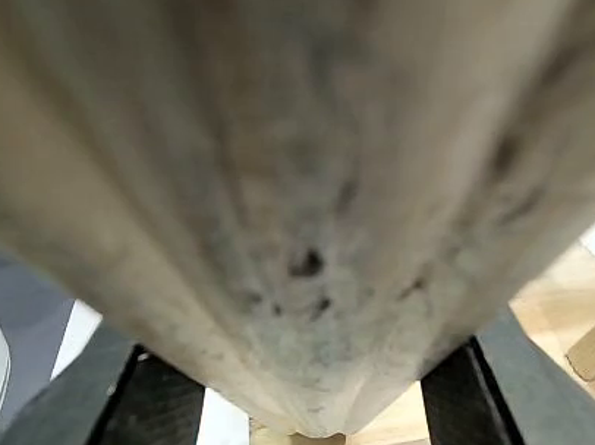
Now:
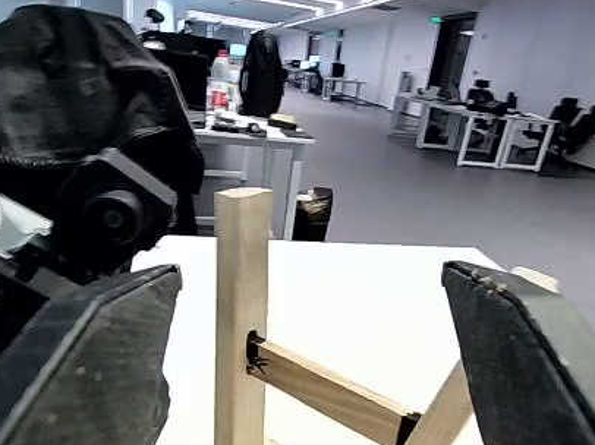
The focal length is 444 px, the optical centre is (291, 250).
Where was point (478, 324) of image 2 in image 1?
on the gripper
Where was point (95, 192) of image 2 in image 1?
moved
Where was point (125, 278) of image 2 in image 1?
on the gripper
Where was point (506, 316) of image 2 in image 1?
on the gripper
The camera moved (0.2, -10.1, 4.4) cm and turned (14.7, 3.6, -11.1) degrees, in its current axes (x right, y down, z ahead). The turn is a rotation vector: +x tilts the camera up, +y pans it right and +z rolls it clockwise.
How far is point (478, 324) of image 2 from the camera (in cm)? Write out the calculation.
In image 1: it moves with the camera, so can't triangulate
Estimated depth ~ 8.2 cm
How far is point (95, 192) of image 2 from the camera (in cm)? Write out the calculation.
In image 1: it moved, so can't triangulate
Estimated depth ~ 19.8 cm
